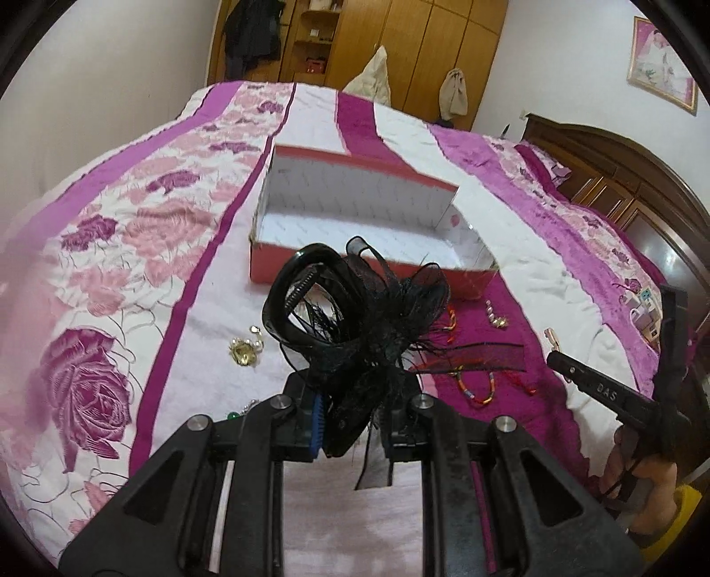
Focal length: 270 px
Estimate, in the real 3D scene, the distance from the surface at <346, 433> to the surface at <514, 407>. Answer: 203 millimetres.
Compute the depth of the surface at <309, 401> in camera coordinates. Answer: 80 millimetres.
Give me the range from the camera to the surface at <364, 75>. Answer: 1920 millimetres.
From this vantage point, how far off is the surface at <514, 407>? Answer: 199 millimetres.
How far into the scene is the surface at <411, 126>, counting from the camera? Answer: 1096 millimetres.
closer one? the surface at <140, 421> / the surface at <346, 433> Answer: The surface at <346, 433>.
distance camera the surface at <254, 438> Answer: 59 millimetres.
